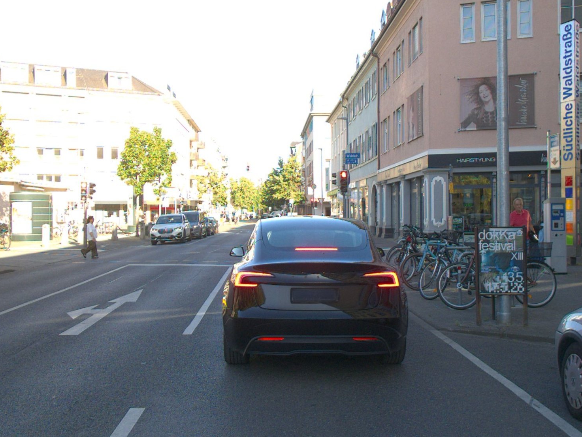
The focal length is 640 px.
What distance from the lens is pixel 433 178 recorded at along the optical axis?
27.3m

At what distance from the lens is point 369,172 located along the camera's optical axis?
143ft

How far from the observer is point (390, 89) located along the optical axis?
35713mm

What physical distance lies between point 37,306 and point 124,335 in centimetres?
362

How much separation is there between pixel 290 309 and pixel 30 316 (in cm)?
570

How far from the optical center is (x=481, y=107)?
26.7 meters

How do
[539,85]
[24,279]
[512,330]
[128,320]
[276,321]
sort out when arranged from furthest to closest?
[539,85], [24,279], [128,320], [512,330], [276,321]

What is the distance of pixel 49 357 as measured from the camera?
6.78 m

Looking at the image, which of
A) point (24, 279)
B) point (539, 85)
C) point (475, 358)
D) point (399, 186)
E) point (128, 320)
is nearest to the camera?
point (475, 358)

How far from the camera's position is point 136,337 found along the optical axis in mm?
7889

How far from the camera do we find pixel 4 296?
12.7 meters

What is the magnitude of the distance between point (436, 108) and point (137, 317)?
20.7 m

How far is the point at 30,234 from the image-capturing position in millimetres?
36256

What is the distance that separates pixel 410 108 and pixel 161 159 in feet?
87.0

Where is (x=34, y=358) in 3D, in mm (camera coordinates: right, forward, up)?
(-2717, 6797, -1410)

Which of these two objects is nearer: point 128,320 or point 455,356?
point 455,356

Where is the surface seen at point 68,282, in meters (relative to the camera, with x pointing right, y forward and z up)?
(-5.14, 14.81, -1.41)

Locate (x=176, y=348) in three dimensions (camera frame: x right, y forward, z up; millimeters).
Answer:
(-1311, 7293, -1411)

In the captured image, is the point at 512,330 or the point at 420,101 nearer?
the point at 512,330

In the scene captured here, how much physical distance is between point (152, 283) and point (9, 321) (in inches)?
185

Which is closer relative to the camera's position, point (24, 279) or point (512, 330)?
point (512, 330)

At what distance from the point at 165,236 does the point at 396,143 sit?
528 inches

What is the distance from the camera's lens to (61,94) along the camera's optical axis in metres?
79.2
